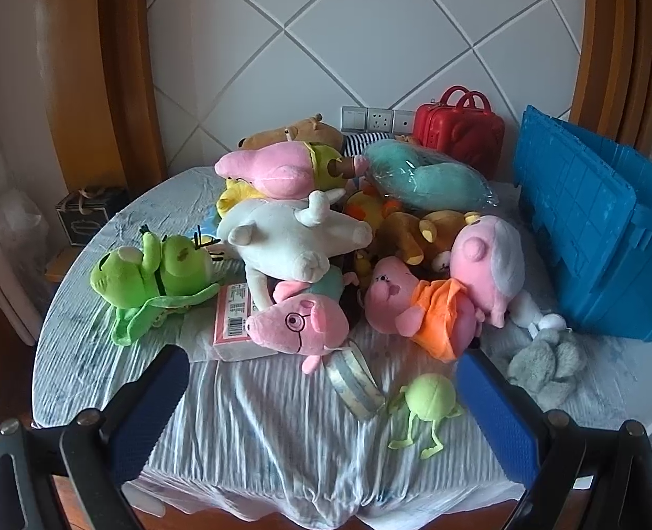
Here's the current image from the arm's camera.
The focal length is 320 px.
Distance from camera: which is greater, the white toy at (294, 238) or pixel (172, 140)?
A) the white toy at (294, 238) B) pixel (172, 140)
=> B
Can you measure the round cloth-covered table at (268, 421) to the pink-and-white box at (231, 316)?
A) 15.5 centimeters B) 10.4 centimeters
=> A
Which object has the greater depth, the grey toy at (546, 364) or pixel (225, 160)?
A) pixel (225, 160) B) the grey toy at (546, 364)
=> A
